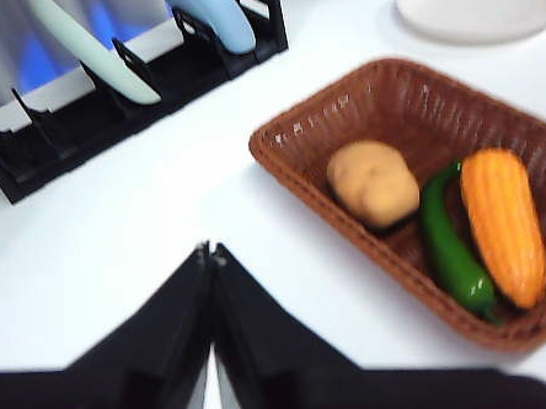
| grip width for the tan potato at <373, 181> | 6.3 cm |
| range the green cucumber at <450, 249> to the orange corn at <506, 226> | 4.1 cm |
